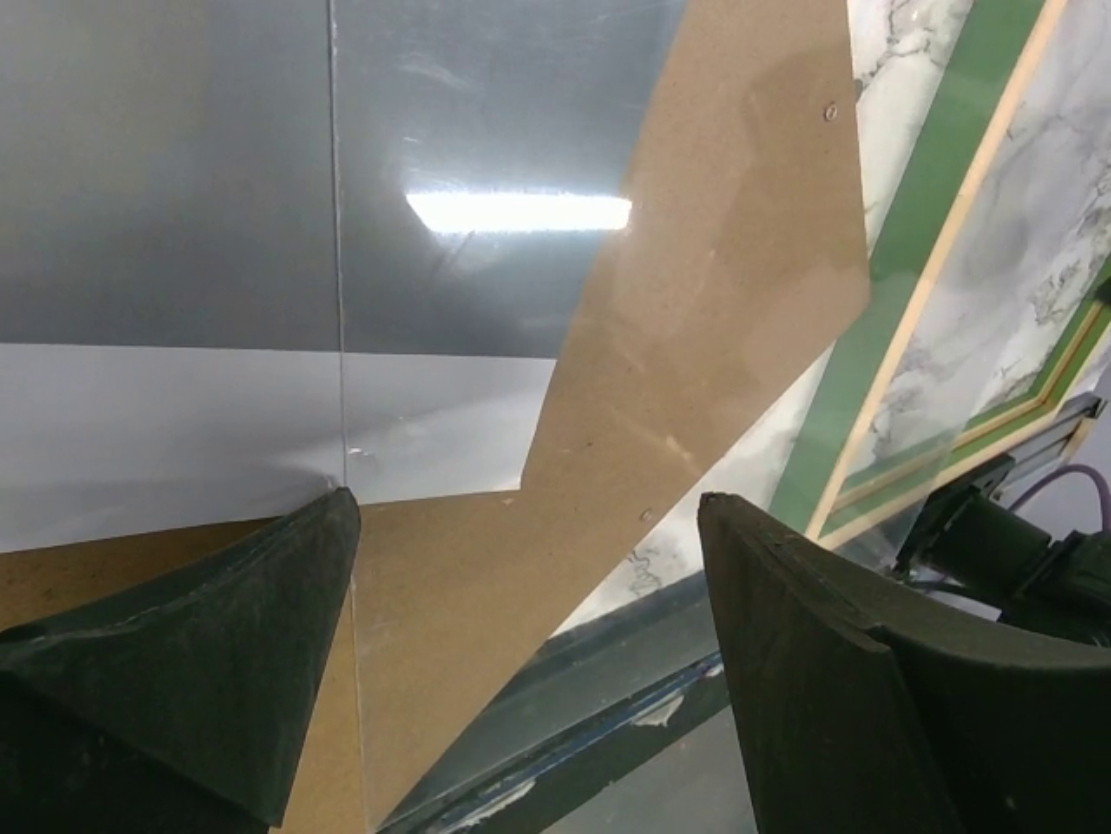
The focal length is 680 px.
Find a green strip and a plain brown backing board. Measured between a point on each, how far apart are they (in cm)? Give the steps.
Green strip: at (978, 51), depth ~ 20.7 cm
Plain brown backing board: at (735, 277), depth ~ 19.5 cm
Difference in the image plane ~ 10.7 cm
Depth difference = 20.7 - 19.5 = 1.2 cm
Straight-line distance = sqrt(difference in the image plane**2 + depth difference**2) = sqrt(10.7**2 + 1.2**2) = 10.8 cm
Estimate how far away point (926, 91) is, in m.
0.214
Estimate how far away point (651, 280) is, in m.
0.175
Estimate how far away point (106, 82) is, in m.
0.090
